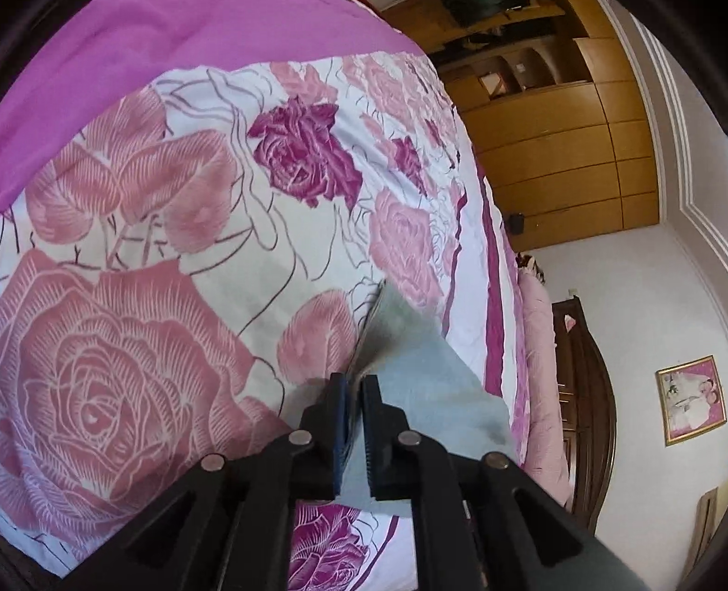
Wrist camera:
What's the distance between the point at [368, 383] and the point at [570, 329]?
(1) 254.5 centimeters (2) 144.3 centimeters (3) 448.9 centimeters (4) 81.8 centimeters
(1) 254.5 centimeters
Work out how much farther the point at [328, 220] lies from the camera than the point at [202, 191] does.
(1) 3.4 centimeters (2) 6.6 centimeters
(2) 6.6 centimeters
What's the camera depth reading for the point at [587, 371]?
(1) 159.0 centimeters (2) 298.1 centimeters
(1) 159.0 centimeters
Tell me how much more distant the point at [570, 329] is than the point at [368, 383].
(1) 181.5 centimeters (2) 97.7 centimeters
(1) 181.5 centimeters
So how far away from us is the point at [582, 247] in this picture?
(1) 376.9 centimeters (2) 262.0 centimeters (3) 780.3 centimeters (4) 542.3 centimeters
(2) 262.0 centimeters
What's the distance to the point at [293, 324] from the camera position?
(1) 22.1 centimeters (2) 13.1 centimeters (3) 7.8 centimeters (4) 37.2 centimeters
(2) 13.1 centimeters
